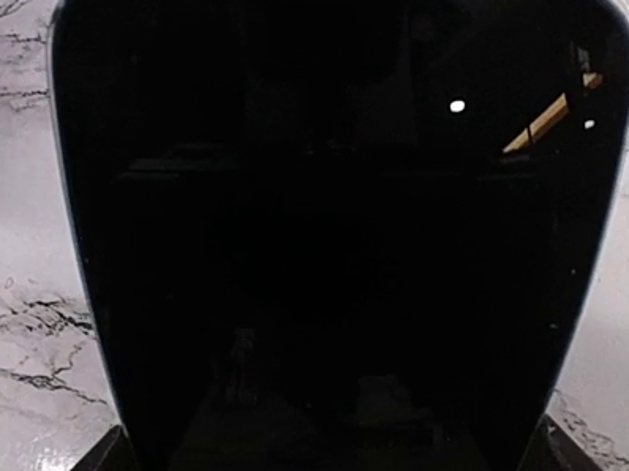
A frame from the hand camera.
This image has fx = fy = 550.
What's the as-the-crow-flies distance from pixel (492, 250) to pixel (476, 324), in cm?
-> 1.3 centimetres
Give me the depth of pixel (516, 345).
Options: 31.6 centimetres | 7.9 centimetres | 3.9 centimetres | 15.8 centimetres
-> 7.9 centimetres
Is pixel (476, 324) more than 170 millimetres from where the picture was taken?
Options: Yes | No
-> No
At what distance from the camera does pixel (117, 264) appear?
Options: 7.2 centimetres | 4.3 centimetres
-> 7.2 centimetres
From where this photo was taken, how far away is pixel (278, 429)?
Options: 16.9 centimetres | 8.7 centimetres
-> 8.7 centimetres
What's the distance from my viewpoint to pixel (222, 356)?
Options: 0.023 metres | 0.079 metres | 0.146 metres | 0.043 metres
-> 0.079 metres
